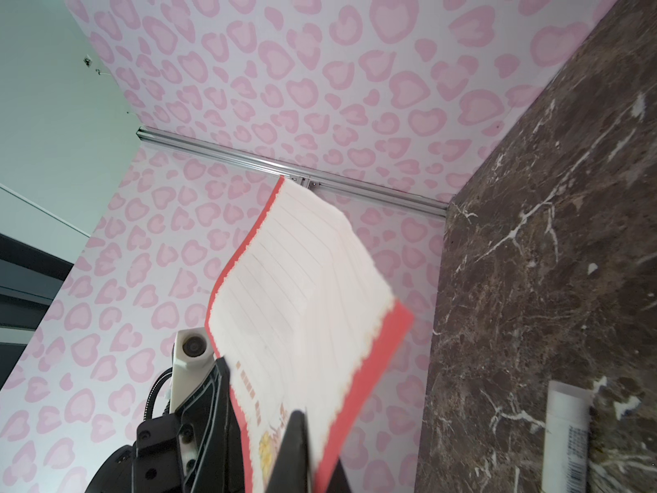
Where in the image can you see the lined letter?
(306, 294)

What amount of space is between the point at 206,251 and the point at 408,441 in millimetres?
648

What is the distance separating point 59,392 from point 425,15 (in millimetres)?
1032

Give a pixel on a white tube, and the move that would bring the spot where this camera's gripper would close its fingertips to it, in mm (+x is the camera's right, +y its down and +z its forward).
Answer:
[566, 439], offset (196, 92, 142)

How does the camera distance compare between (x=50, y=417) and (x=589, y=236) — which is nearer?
(x=589, y=236)

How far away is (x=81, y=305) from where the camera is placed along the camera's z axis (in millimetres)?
677

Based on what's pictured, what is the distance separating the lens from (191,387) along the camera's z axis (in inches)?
9.42

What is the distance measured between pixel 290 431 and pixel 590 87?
0.46 meters

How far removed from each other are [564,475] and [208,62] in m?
0.80

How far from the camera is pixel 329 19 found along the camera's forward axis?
0.46 metres

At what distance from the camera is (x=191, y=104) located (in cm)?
72.1

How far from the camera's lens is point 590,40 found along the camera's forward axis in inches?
14.38

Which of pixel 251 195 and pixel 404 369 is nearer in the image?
pixel 404 369

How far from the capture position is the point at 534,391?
305 millimetres

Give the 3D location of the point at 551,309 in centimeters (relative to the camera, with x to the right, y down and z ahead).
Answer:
(23.2, 6.2, 31.2)

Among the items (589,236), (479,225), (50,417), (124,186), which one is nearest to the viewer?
(589,236)

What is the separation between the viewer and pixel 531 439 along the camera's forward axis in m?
0.29

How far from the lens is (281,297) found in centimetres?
14.7

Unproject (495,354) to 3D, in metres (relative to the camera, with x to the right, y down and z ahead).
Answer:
(0.216, 0.132, 0.382)
